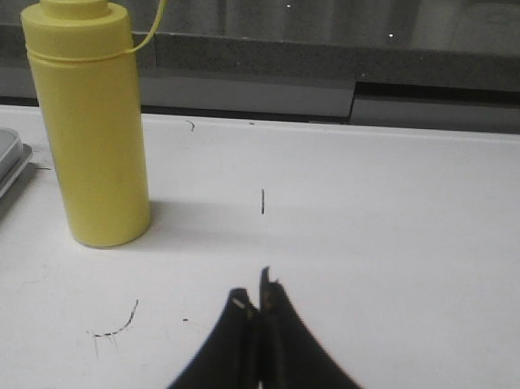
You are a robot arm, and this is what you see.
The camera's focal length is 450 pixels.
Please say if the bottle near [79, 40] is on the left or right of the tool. left
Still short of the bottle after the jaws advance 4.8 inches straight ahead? yes
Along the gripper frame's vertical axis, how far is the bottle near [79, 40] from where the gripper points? 2.6 inches up
